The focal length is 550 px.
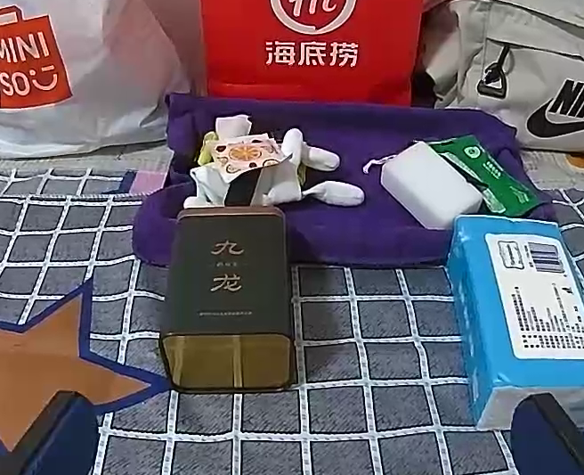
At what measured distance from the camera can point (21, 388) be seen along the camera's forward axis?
1.103 feet

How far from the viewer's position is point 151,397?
1.117ft

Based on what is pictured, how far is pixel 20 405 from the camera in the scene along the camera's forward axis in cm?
32.6

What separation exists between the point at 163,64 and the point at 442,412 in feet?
1.378

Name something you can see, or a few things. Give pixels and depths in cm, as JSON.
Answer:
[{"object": "white sponge", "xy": [430, 186], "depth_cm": 45.3}, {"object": "green wipes packet", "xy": [483, 173], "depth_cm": 49.0}, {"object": "grey fabric pouch", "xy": [563, 66], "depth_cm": 53.2}, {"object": "crinkled plastic bag", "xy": [29, 21], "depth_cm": 41.8}, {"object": "purple towel", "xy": [385, 235], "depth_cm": 41.9}, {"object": "dark tin", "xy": [230, 307], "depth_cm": 32.3}]

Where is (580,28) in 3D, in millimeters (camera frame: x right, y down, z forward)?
(325, -239, 526)

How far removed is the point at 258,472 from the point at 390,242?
0.664ft

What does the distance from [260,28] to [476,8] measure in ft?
0.763

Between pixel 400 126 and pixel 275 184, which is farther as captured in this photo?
pixel 400 126

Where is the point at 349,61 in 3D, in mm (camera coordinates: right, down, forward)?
(59, -184, 550)

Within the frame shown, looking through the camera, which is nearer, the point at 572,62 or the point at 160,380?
the point at 160,380

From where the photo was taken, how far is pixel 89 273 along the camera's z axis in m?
0.425

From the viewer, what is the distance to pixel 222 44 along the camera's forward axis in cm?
54.1

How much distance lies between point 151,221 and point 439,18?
0.401 m

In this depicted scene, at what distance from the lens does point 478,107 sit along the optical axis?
57.1cm

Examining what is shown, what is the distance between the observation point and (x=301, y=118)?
0.574 metres

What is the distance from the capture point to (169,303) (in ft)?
1.071

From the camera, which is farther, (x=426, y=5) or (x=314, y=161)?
(x=426, y=5)
